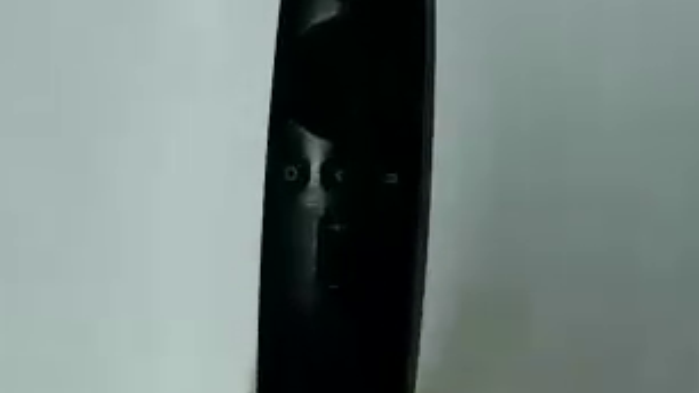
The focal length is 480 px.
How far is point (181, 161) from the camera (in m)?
0.129
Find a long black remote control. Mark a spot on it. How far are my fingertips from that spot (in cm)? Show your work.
Where the fingertips would meet: pixel (325, 359), depth ~ 12.4 cm
Long black remote control: pixel (348, 161), depth ~ 10.5 cm
Ahead = object depth - fingertip depth = 10.5 - 12.4 = -1.9 cm
Right of the fingertips ~ 0.5 cm
Down from the fingertips ~ -5.3 cm
Total distance = sqrt(ahead**2 + right**2 + down**2) = sqrt((-1.9)**2 + 0.5**2 + (-5.3)**2) = 5.7 cm
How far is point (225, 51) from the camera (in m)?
0.130
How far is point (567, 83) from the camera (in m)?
0.121
